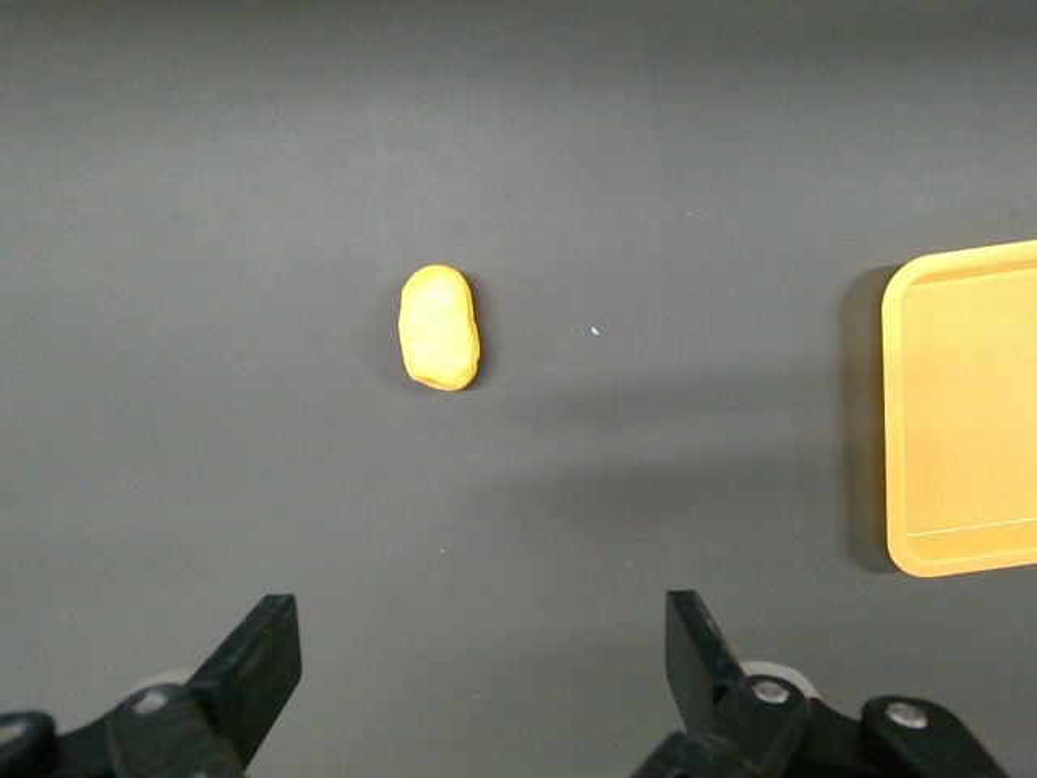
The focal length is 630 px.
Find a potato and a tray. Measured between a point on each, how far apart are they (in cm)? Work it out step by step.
Potato: at (436, 326), depth ≈ 45.5 cm
Tray: at (893, 423), depth ≈ 48.7 cm
Offset in the image plane ≈ 35.9 cm
Depth offset = 48.7 - 45.5 = 3.2 cm
Straight-line distance = √(offset in the image plane² + depth offset²) = √(35.9² + 3.2²) = 36.0 cm
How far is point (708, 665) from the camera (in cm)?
11.6
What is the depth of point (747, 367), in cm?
50.4
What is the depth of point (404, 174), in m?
0.47
